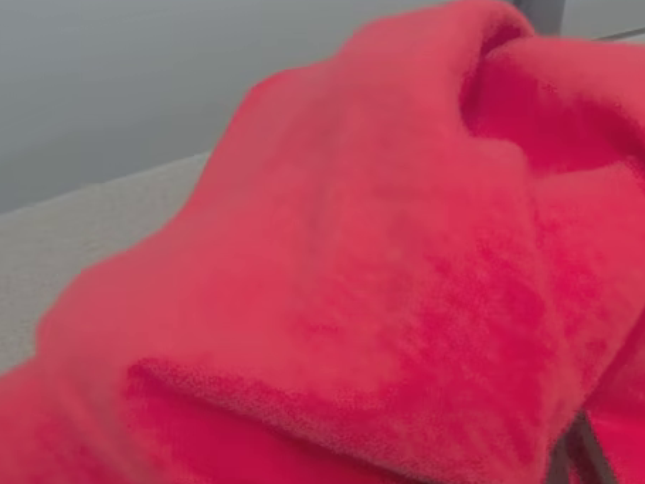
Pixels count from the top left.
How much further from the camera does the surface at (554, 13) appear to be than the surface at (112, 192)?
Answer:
approximately 31.6 cm
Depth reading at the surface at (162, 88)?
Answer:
approximately 68.1 cm
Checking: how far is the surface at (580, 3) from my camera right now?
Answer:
approximately 74.3 cm
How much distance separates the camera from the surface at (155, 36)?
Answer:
approximately 63.3 cm
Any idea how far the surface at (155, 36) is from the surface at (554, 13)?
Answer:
approximately 37.5 cm
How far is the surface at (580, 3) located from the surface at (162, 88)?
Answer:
approximately 42.7 cm
